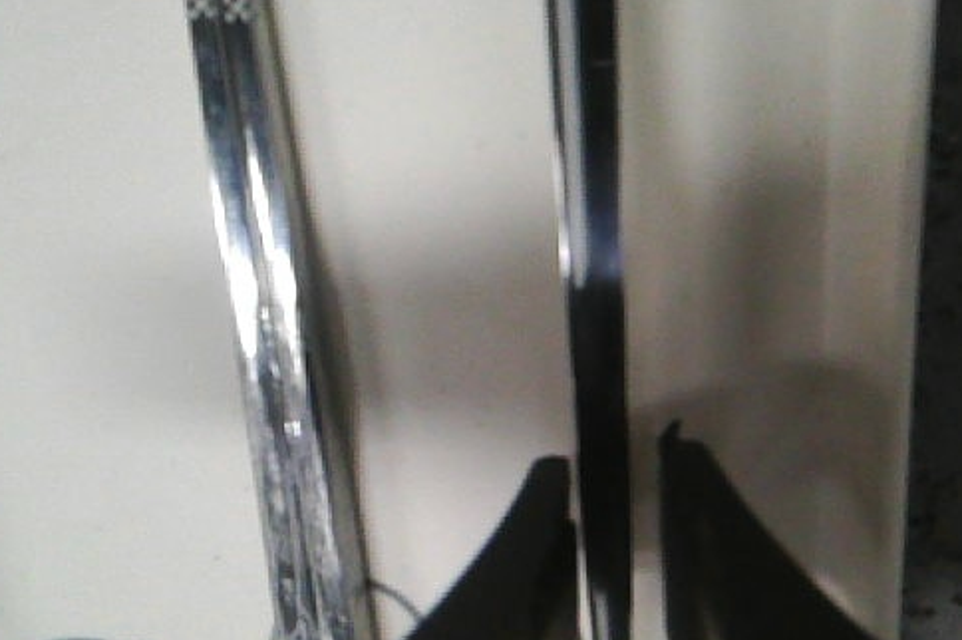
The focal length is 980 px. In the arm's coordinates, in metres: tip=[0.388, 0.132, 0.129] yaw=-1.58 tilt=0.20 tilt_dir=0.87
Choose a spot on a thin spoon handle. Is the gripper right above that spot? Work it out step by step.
Thin spoon handle: pixel (585, 161)
Where the gripper would land: (636, 491)
Error right in the picture ~ -0.005 m
Error up in the picture ~ 0.043 m
Picture right, in the arm's axes = (cos(yaw), sin(yaw)) = (cos(-1.58), sin(-1.58)) = (-0.009, -1.000)
Picture up, in the arm's axes = (-sin(yaw), cos(yaw)) = (1.000, -0.009)
Move = error right * picture right + error up * picture up = -0.005 * (-0.009, -1.000) + 0.043 * (1.000, -0.009) = (0.043, 0.005) m
New position = tip + move = (0.388, 0.132) + (0.043, 0.005) = (0.431, 0.137) m
Distance to move = sqrt(0.043**2 + 0.005**2) = 0.043 m
Lined up (within 0.02 m)? 0.043 >= 0.02, so no
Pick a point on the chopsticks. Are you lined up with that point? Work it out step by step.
Chopsticks: pixel (253, 261)
Where the gripper would land: (636, 491)
Error right in the picture ~ -0.050 m
Error up in the picture ~ 0.030 m
Picture right, in the arm's axes = (cos(yaw), sin(yaw)) = (cos(-1.58), sin(-1.58)) = (-0.009, -1.000)
Picture up, in the arm's axes = (-sin(yaw), cos(yaw)) = (1.000, -0.009)
Move = error right * picture right + error up * picture up = -0.050 * (-0.009, -1.000) + 0.030 * (1.000, -0.009) = (0.030, 0.050) m
New position = tip + move = (0.388, 0.132) + (0.030, 0.050) = (0.418, 0.182) m
Distance to move = sqrt(0.030**2 + 0.050**2) = 0.058 m
Lined up (within 0.02 m)? 0.058 >= 0.02, so no
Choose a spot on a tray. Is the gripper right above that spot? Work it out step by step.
Tray: pixel (768, 102)
Where the gripper would land: (636, 491)
Error right in the picture ~ 0.016 m
Error up in the picture ~ 0.049 m
Picture right, in the arm's axes = (cos(yaw), sin(yaw)) = (cos(-1.58), sin(-1.58)) = (-0.009, -1.000)
Picture up, in the arm's axes = (-sin(yaw), cos(yaw)) = (1.000, -0.009)
Move = error right * picture right + error up * picture up = 0.016 * (-0.009, -1.000) + 0.049 * (1.000, -0.009) = (0.049, -0.016) m
New position = tip + move = (0.388, 0.132) + (0.049, -0.016) = (0.437, 0.116) m
Distance to move = sqrt(0.049**2 + (-0.016)**2) = 0.052 m
Lined up (within 0.02 m)? 0.052 >= 0.02, so no
